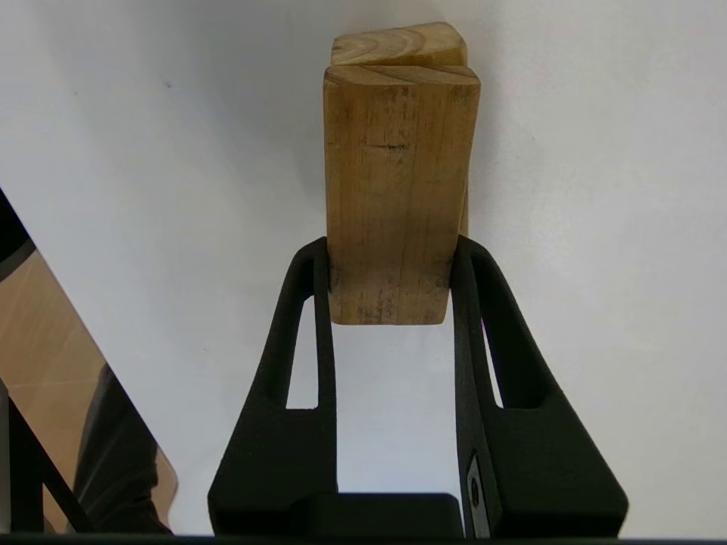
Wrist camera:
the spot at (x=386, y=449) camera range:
11.7 inches.
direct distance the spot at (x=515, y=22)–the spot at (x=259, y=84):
3.7 inches.
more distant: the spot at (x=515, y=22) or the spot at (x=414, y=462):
The spot at (x=414, y=462).
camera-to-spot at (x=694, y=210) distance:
9.0 inches.
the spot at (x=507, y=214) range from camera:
8.7 inches.
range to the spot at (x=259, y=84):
7.0 inches.
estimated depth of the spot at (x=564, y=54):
7.3 inches.
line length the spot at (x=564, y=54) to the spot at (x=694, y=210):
4.0 inches.
